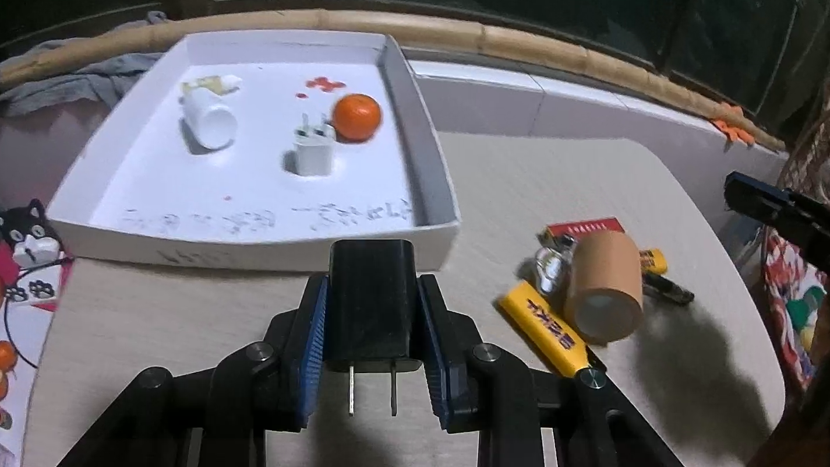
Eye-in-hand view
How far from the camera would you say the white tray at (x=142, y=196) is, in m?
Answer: 0.226 meters
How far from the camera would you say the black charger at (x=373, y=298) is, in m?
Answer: 0.106 meters
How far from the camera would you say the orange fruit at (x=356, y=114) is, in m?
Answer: 0.277 meters
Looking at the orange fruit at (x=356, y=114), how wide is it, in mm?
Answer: 39 millimeters
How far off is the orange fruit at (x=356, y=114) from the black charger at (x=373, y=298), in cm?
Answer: 19.8 centimeters
